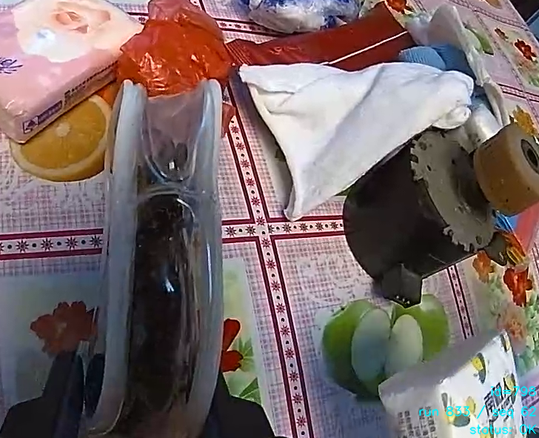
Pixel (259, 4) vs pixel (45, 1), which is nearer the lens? pixel (45, 1)
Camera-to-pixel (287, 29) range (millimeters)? 241
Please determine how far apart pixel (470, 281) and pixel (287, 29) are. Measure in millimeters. 179
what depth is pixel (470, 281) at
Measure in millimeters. 259
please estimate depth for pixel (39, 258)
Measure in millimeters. 150
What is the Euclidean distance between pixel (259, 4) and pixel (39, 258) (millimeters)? 176
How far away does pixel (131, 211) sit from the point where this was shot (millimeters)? 91
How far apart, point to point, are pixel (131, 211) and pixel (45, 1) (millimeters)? 144
